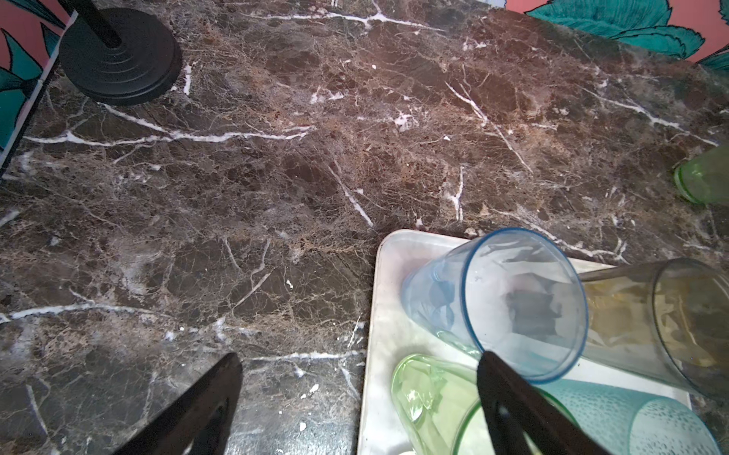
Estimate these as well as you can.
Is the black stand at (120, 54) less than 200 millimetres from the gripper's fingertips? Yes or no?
No.
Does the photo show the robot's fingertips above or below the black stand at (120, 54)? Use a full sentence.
In the photo, the robot's fingertips are below the black stand at (120, 54).
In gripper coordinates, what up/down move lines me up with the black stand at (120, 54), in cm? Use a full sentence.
The gripper's vertical error to the black stand at (120, 54), expressed in its own frame, is 11.3 centimetres up.
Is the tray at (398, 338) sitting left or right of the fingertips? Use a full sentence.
To grasp the tray at (398, 338), the jaws have to slide right.
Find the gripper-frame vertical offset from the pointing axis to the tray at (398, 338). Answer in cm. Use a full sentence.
The up/down offset of the tray at (398, 338) from the tool axis, in the gripper frame, is 13.6 centimetres down.
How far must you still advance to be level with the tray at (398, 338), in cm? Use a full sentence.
For the fingertips to be even with the tray at (398, 338), the arm must advance 12.4 centimetres.
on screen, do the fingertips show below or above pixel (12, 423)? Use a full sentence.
The fingertips appear above pixel (12, 423) in the image.
